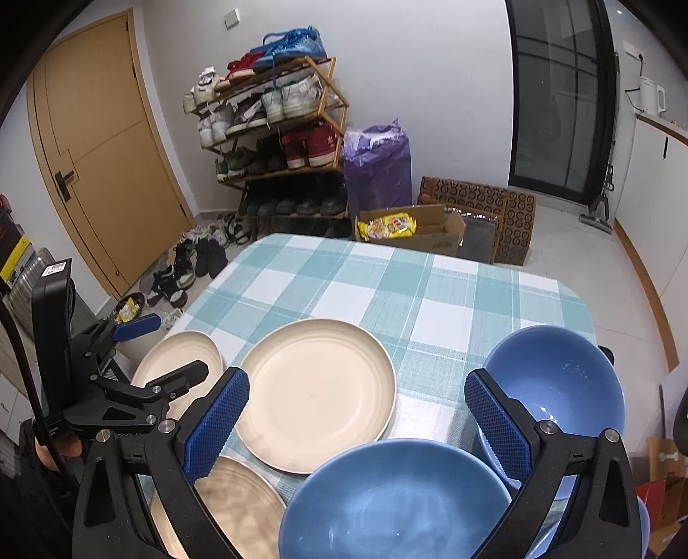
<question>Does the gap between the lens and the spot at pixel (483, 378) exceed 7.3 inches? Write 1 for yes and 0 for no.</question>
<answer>0</answer>
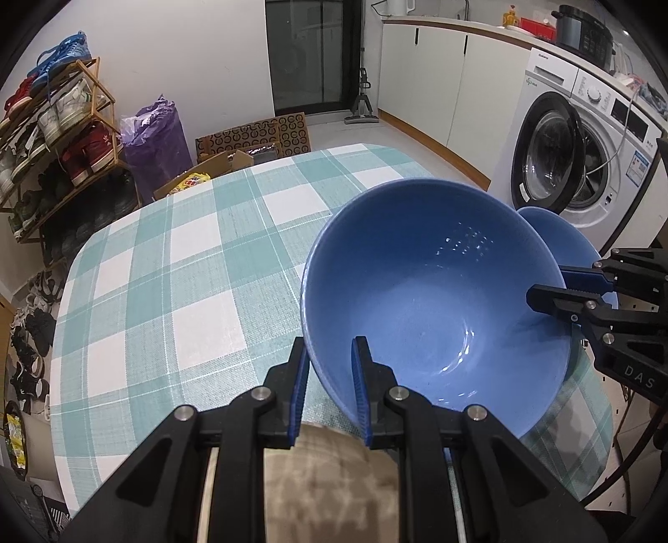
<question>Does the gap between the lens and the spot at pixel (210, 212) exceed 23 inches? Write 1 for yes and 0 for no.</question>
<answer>0</answer>
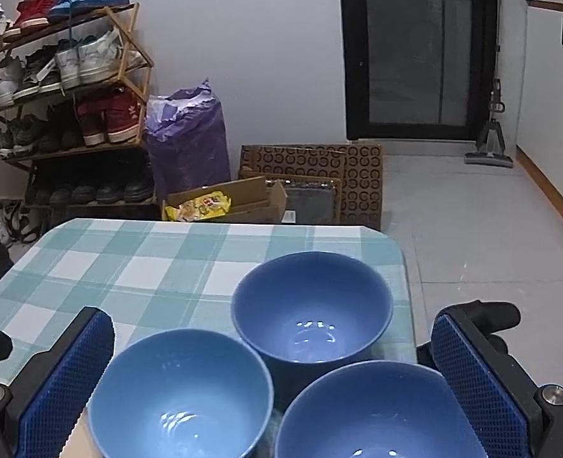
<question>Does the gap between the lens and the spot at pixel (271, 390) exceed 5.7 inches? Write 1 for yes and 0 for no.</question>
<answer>1</answer>
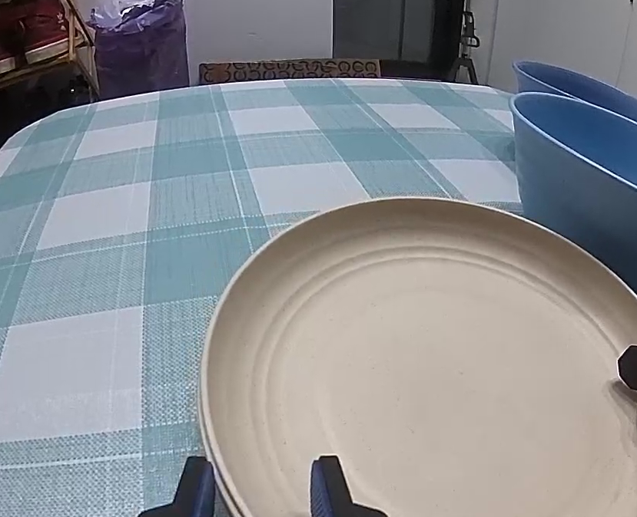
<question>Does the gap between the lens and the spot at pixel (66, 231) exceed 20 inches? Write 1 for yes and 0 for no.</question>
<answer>0</answer>
